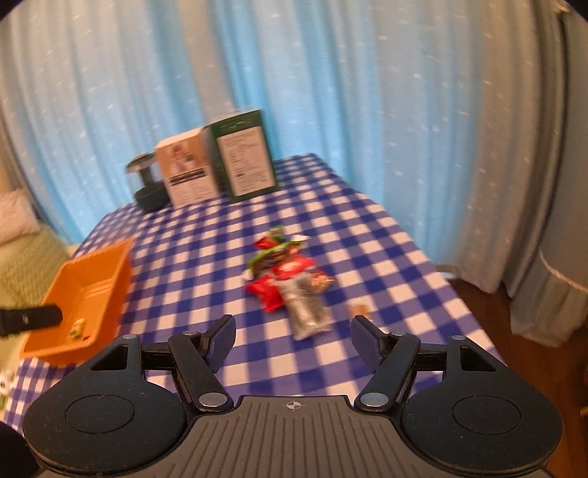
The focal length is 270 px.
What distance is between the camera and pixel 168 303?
413mm

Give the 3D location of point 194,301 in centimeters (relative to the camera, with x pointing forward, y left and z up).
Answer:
(40.9, 15.4, -7.3)

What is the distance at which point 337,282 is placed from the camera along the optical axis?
385 millimetres

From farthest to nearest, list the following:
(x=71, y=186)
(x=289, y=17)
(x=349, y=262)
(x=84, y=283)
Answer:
(x=71, y=186) > (x=289, y=17) > (x=84, y=283) > (x=349, y=262)

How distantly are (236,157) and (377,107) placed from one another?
521mm

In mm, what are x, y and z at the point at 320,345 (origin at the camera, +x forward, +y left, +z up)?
(307, -31, -106)

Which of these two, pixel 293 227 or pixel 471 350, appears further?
pixel 293 227

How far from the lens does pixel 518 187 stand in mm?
790

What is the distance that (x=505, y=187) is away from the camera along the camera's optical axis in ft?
2.77

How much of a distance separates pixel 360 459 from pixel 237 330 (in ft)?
1.07

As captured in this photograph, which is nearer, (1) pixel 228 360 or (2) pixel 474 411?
(2) pixel 474 411

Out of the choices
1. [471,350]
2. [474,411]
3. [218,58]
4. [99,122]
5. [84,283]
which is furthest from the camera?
[99,122]

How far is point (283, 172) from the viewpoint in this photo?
29.72 inches

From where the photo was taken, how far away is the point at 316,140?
0.87 metres

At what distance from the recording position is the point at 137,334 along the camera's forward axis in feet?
1.21

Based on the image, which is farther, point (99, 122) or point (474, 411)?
point (99, 122)

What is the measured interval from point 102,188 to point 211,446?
1364 mm

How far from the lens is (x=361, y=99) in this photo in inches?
30.39

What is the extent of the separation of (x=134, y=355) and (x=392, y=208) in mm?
1050

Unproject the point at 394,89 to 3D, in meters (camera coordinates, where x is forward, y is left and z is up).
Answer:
(0.726, -0.324, 0.530)

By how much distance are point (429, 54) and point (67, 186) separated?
1.70 meters

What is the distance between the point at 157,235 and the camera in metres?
0.60

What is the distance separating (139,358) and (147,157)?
78.3 cm
